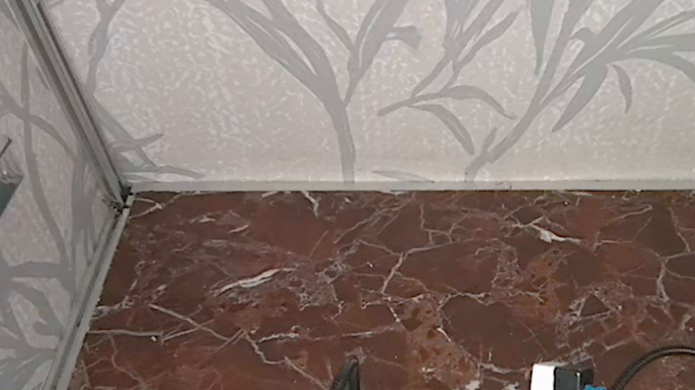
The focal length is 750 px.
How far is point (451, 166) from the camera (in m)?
1.258
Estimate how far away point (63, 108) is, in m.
1.105
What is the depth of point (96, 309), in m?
1.090
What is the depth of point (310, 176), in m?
1.271
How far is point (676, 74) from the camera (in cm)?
112.7
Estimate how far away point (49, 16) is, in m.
1.013
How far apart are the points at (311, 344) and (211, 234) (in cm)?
27.6
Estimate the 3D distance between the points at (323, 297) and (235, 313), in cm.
12.9
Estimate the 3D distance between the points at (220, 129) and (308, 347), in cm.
39.5
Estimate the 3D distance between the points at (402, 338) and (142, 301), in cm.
39.0
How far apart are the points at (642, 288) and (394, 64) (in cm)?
49.6
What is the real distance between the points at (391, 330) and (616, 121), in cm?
49.1
